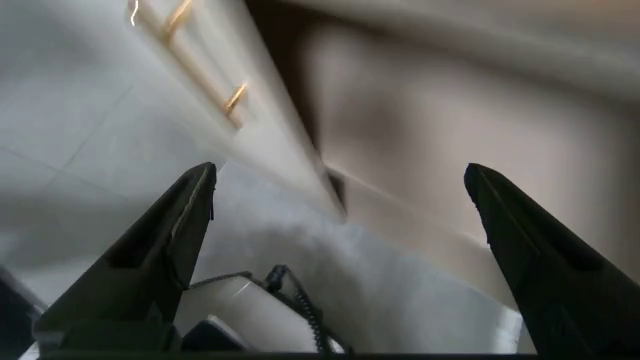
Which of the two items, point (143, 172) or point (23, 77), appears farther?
point (143, 172)

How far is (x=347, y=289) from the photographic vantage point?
29.84 inches

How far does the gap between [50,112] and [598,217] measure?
2.618ft

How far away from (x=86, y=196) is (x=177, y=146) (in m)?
0.21

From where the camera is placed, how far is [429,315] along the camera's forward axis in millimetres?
699

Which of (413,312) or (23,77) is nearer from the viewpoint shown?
(23,77)

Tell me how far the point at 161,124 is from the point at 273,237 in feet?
1.24

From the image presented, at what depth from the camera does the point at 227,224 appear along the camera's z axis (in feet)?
2.90

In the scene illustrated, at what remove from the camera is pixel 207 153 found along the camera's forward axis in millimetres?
874

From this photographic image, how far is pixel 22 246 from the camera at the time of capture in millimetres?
592

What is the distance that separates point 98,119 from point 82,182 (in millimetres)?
131

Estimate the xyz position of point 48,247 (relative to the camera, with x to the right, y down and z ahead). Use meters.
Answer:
(-0.527, 0.132, 0.630)

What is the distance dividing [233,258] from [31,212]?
1.398ft

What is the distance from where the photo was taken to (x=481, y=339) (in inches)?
26.03

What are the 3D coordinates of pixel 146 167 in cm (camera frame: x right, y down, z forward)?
(-39.1, -2.8, 73.7)

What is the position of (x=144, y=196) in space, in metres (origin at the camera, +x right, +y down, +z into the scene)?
(-0.410, 0.039, 0.763)

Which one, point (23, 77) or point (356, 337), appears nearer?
point (23, 77)

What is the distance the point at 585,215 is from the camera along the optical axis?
370 millimetres

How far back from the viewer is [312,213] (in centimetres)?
83.4

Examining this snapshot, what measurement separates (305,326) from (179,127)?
52.9 centimetres

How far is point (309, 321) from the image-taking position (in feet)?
1.82
